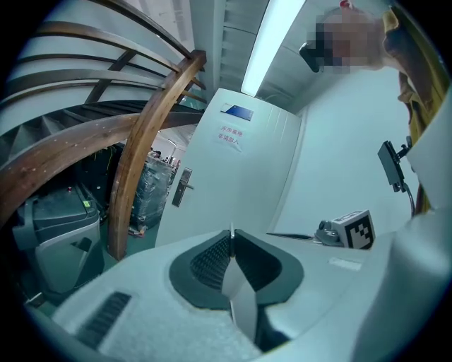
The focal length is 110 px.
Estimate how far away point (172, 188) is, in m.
0.83
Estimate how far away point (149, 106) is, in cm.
63.9
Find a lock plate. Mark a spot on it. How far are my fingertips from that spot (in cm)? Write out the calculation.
Where the fingertips would meet: at (233, 229), depth ≈ 11.0 cm
Lock plate: at (182, 188), depth ≈ 82.8 cm
Ahead = object depth - fingertip depth = 82.8 - 11.0 = 71.8 cm
Right of the fingertips ≈ -36.6 cm
Down from the fingertips ≈ 1.4 cm
Distance = √(ahead² + right² + down²) = √(71.8² + (-36.6)² + 1.4²) = 80.6 cm
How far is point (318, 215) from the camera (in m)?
0.43
